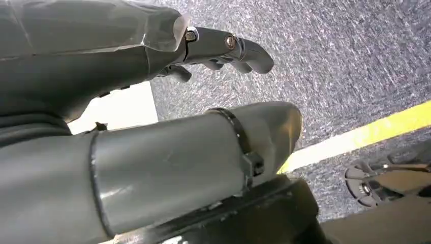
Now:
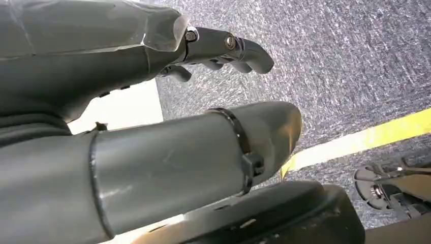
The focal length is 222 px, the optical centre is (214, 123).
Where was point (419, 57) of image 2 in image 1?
[399, 60]
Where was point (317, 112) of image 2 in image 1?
[308, 114]
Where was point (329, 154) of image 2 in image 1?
[320, 155]
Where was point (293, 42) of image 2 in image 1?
[282, 48]
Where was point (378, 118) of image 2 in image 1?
[364, 119]
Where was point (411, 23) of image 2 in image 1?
[390, 28]
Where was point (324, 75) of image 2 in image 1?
[312, 79]
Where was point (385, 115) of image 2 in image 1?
[370, 115]
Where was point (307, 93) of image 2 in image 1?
[297, 96]
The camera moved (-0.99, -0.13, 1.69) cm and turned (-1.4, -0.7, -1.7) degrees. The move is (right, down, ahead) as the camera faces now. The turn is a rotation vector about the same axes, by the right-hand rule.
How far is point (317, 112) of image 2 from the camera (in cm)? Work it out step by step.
In image 1: (308, 114)
Lens distortion: small
With the camera's turn undone = (308, 114) rotated by (1.4, 0.7, 1.7) degrees = (312, 111)
Parallax in x = 312 - 317 = -5 px, too small to triangulate
Depth by eye ≈ 60.0 cm
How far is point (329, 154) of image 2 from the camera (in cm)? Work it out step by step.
In image 1: (320, 155)
Lens distortion: small
With the camera's turn undone = (320, 155) rotated by (1.4, 0.7, 1.7) degrees = (322, 153)
Parallax in x = 322 - 329 = -7 px, too small to triangulate
Depth by eye ≈ 57.6 cm
